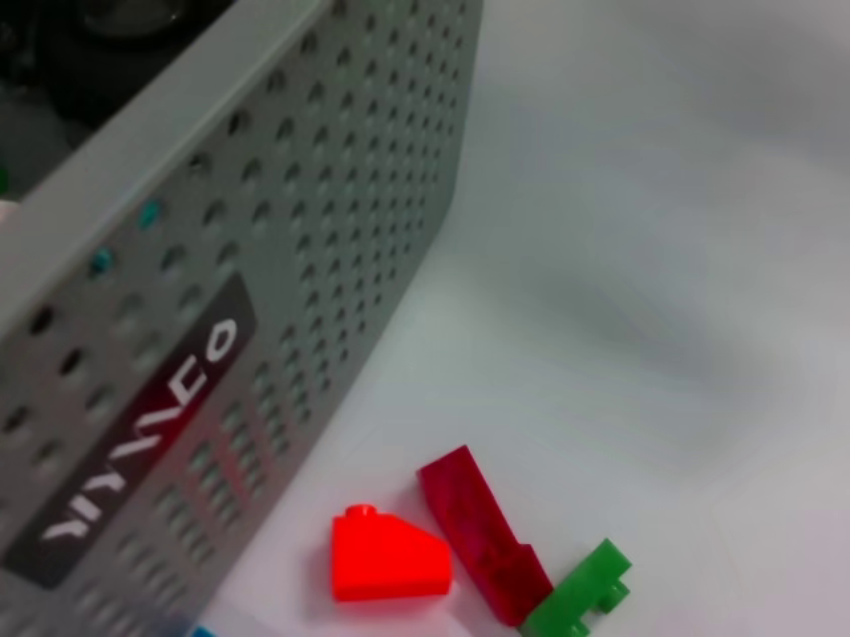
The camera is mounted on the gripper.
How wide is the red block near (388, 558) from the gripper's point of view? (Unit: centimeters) 2.2cm.
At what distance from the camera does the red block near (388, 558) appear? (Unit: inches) 8.4in.
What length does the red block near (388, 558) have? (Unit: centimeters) 3.2cm.
